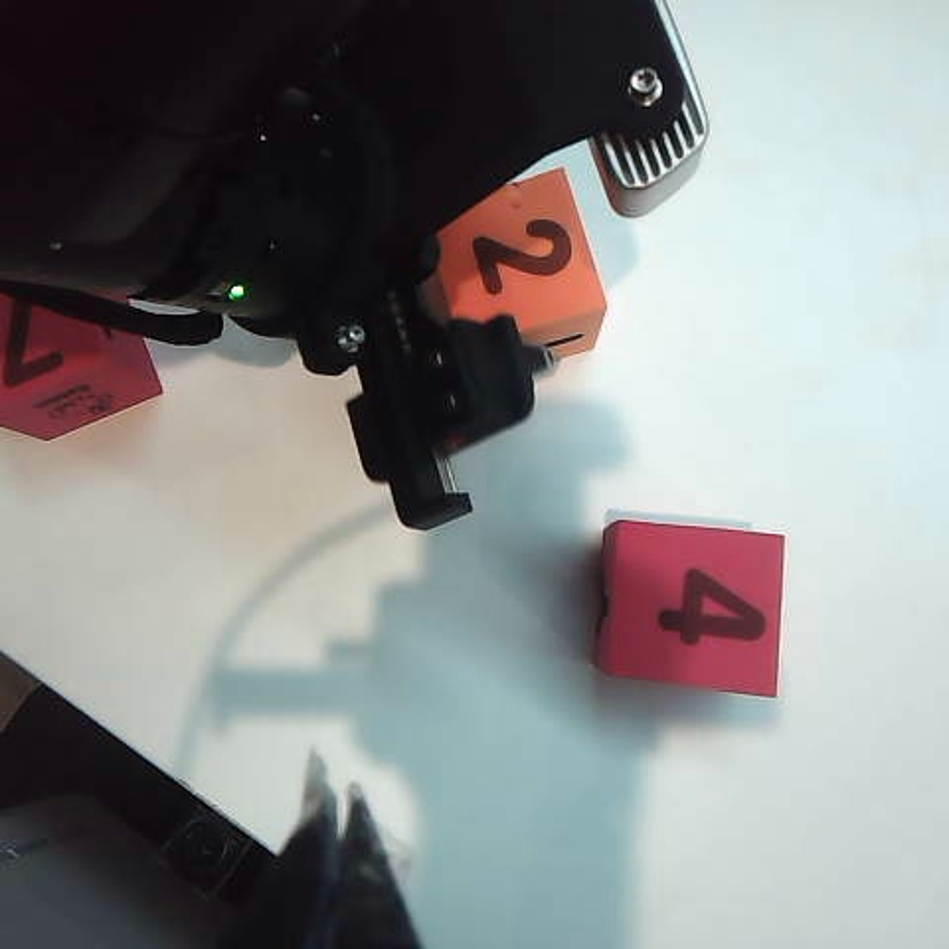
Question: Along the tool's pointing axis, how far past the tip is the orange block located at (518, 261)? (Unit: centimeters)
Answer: 22.9 cm

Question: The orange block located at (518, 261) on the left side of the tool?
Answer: no

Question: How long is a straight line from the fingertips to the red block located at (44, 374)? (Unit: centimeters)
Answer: 25.5 cm

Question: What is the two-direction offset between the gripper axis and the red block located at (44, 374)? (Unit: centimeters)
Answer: left by 12.5 cm, then down by 5.1 cm

